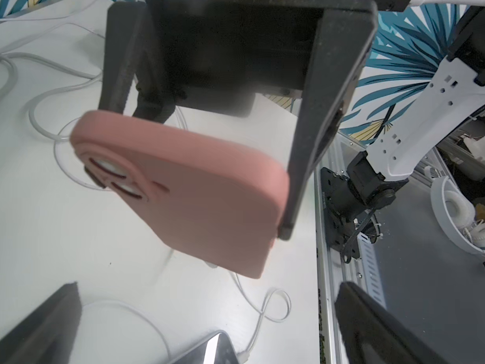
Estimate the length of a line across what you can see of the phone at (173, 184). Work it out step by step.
Real span ≈ 6.9 cm
Edge pixels: (72, 147), (279, 223)
Span in pixels = √((279 − 72)² + (223 − 147)²) = 221 px
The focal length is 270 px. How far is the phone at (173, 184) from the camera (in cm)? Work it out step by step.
Depth = focal length × real span ÷ span in pixels = 270 × 6.9 ÷ 221 = 8.4 cm
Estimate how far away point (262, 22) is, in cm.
12.0
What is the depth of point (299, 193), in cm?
9.0
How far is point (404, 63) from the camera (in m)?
0.678
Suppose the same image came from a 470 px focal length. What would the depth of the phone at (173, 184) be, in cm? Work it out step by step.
Depth = focal length × real span ÷ span in pixels = 470 × 6.9 ÷ 221 = 14.7 cm
